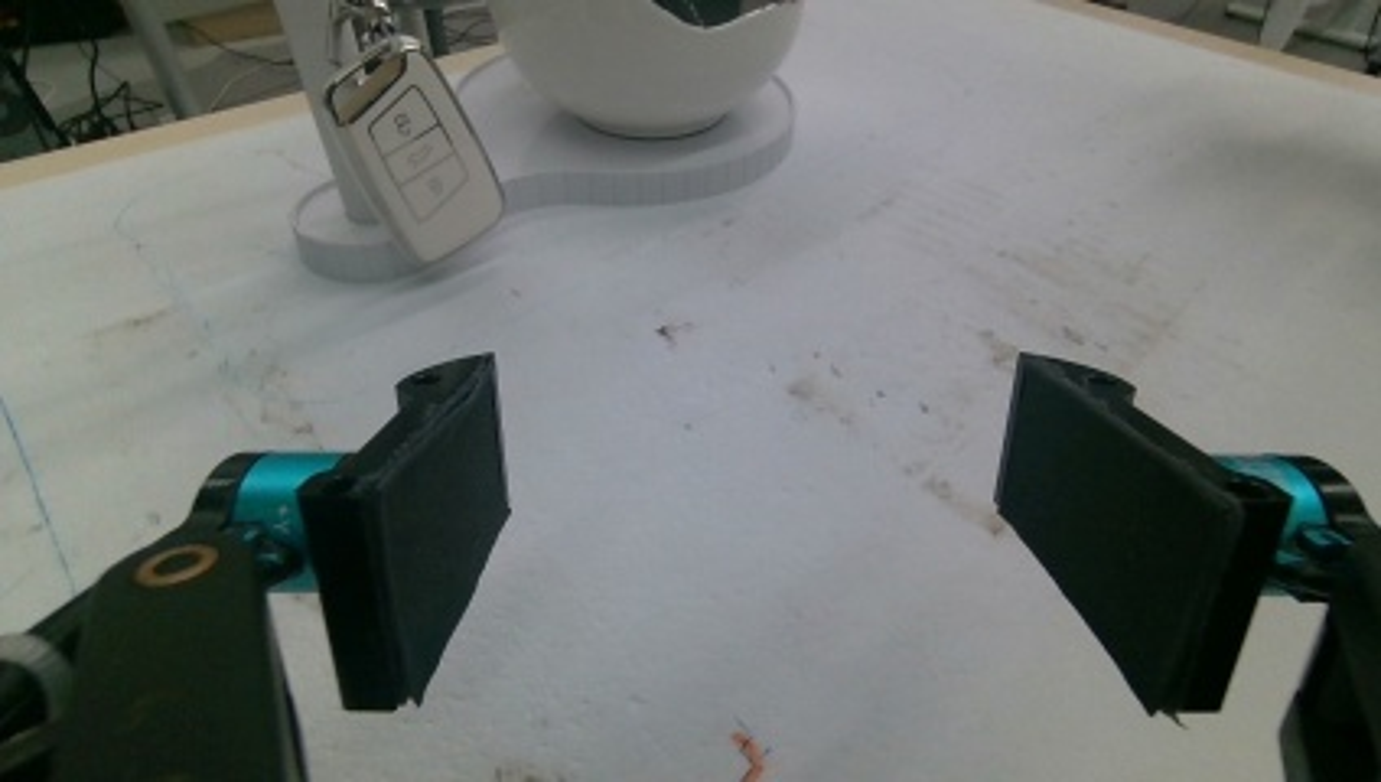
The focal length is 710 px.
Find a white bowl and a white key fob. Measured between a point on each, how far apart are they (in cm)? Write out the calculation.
White bowl: pixel (649, 73), depth ≈ 27.6 cm
White key fob: pixel (418, 161), depth ≈ 23.4 cm
Offset across the image ≈ 8.9 cm
Depth offset = 27.6 − 23.4 = 4.2 cm
Straight-line distance = √(offset across the image² + depth offset²) = √(8.9² + 4.2²) = 9.8 cm
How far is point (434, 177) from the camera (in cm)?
24.0
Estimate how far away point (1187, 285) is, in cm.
28.1
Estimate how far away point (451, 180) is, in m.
0.243
